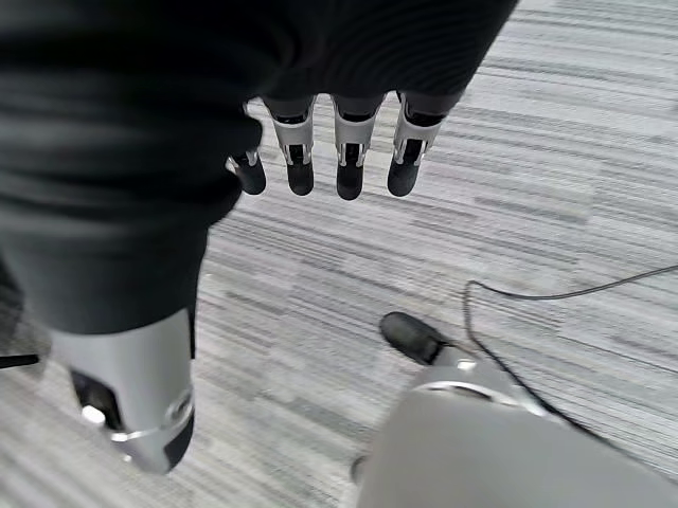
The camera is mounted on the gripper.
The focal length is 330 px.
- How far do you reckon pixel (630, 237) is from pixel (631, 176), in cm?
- 10.3 centimetres.
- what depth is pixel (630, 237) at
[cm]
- 53.9 centimetres.
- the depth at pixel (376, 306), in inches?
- 25.0 inches.
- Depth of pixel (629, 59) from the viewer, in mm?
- 566 millimetres.
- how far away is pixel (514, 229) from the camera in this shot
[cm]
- 58.5 centimetres.
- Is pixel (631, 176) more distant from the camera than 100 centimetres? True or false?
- False.
